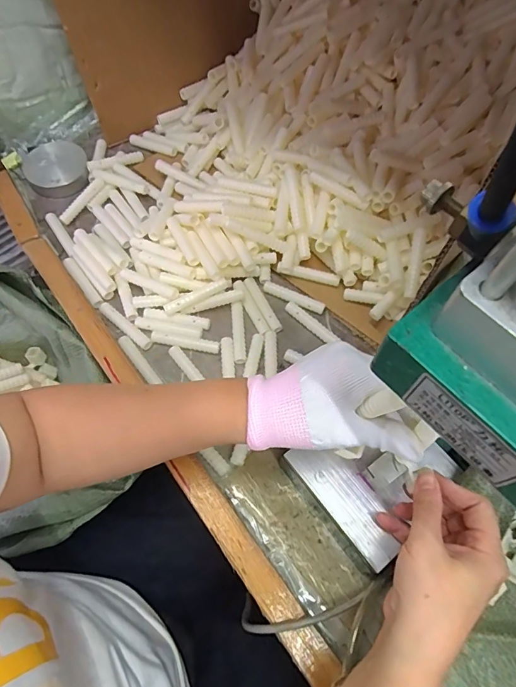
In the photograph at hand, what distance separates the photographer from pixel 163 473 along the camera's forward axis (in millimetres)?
501

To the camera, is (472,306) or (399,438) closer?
(472,306)

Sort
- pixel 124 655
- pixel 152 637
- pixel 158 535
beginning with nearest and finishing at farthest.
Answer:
pixel 124 655 < pixel 152 637 < pixel 158 535

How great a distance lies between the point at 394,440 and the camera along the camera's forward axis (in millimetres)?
287

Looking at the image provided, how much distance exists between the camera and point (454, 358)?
158mm

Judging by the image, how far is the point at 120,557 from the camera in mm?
442

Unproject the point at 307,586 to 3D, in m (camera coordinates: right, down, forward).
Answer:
(0.045, 0.220, 0.379)

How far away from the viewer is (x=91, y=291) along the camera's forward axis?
512 mm

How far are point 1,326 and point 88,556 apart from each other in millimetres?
336

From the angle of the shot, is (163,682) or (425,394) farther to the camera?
(163,682)

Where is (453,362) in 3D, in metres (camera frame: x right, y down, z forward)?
(0.073, 0.007, 0.157)

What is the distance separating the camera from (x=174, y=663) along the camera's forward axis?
1.238 ft

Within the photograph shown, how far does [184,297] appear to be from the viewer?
48.8cm

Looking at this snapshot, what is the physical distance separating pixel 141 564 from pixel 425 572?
0.30 meters

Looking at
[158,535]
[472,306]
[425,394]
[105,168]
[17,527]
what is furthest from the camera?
[105,168]

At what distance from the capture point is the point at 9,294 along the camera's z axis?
508mm

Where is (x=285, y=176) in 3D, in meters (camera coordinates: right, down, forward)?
(0.034, -0.208, 0.523)

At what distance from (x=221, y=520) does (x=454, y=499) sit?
0.655 ft

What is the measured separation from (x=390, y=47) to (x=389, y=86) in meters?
0.05

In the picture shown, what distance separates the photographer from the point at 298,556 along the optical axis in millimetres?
390

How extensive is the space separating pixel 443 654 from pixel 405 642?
0.075 feet

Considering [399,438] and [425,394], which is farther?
[399,438]

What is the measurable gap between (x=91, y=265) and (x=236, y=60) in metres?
0.36
